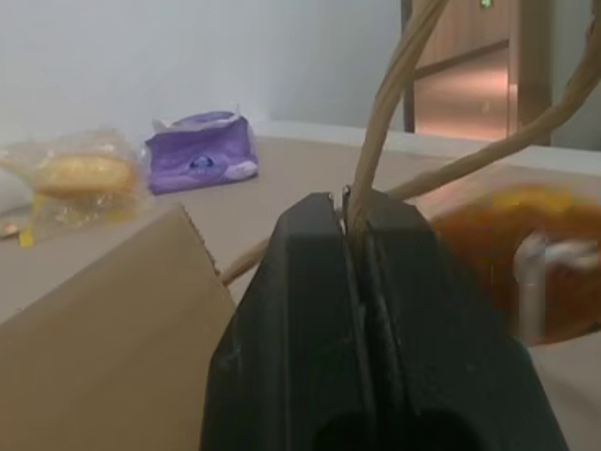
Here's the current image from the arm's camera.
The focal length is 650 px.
Q1. how much deeper in the frame is point 380,109 than point 374,292
A1. 2.6 cm

Q2. How far is point 108,132 from me, looking through this camera?
A2. 64.6 cm

Q3. If you stretched a string from point 179,128 straight to point 192,105, how long would it be?
A3. 16.5 cm

Q4. How far is point 192,105 from me, looking through this camera?
A4. 87.1 cm

